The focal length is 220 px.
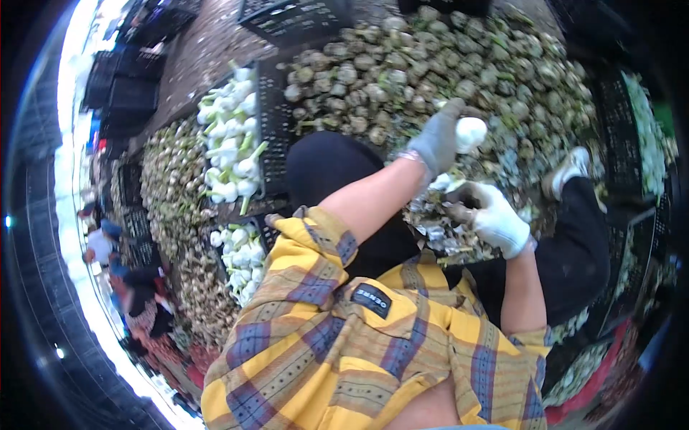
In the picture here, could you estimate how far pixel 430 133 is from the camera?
0.268 meters

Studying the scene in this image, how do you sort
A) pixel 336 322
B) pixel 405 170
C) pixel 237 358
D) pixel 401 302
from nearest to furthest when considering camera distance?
pixel 237 358 < pixel 336 322 < pixel 401 302 < pixel 405 170

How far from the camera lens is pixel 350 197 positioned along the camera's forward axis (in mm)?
274

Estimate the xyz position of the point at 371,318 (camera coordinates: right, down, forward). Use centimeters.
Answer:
(2.6, 11.0, 21.0)

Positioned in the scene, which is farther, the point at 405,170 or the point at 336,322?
the point at 405,170

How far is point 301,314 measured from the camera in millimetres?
181

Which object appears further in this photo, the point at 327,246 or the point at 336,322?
the point at 327,246

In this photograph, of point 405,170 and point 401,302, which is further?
point 405,170

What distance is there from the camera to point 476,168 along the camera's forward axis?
0.552 meters

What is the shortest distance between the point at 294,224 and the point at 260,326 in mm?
133

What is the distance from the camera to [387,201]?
0.283m

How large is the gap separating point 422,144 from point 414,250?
0.194 metres

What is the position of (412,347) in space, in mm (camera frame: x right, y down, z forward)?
(68, 139, 190)

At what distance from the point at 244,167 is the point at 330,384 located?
545mm

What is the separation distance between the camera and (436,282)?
338 millimetres

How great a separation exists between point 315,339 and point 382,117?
0.609 m

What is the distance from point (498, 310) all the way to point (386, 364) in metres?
0.263

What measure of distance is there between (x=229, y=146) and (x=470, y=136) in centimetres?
57.8

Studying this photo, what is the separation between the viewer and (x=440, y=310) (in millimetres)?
246

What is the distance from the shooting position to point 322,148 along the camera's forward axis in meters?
0.308

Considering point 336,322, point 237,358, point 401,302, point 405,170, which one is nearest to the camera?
point 237,358

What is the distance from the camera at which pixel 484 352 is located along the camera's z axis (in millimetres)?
183

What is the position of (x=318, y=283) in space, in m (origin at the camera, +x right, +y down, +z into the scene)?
(-0.029, 0.073, 0.220)
